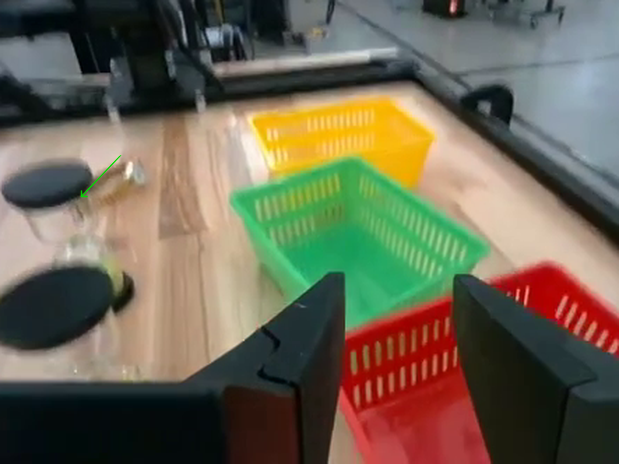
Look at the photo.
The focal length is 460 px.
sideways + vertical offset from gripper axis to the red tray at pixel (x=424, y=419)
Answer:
right by 2.6 cm, down by 13.4 cm
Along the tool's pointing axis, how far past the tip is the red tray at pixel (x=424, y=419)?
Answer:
9.5 cm
